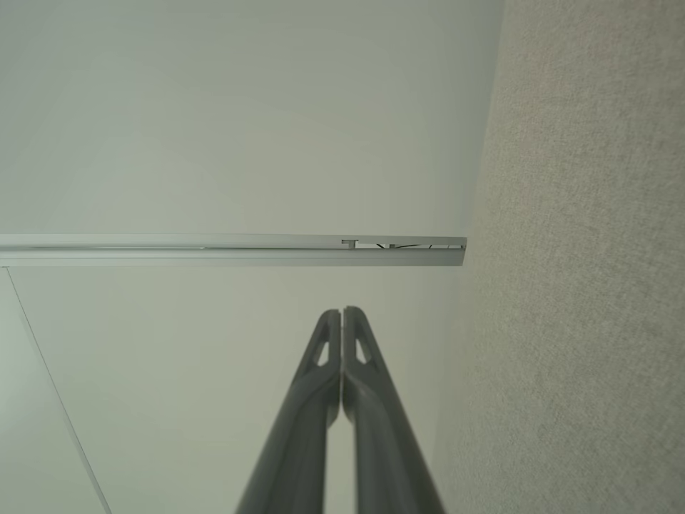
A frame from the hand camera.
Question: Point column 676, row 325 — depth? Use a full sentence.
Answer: The camera sees point column 676, row 325 at a depth of 13.8 cm.

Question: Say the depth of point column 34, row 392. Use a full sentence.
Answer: Along the camera's viewing axis, point column 34, row 392 is 84.4 cm out.

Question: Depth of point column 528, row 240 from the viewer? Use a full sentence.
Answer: Point column 528, row 240 is at a depth of 25.4 cm.

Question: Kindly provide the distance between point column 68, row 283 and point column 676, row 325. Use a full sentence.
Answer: The estimated distance from point column 676, row 325 to point column 68, row 283 is 97.0 cm.

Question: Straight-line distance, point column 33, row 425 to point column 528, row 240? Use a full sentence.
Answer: Going straight from point column 33, row 425 to point column 528, row 240 covers 124.8 cm.

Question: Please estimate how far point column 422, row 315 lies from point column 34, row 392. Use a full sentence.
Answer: The actual distance between point column 422, row 315 and point column 34, row 392 is close to 100.2 cm.

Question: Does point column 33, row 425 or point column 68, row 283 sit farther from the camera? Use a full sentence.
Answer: Between point column 33, row 425 and point column 68, row 283, the more distant from the lens is point column 33, row 425.

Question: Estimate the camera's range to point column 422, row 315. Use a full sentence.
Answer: In camera coordinates, point column 422, row 315 has a depth of 80.2 cm.

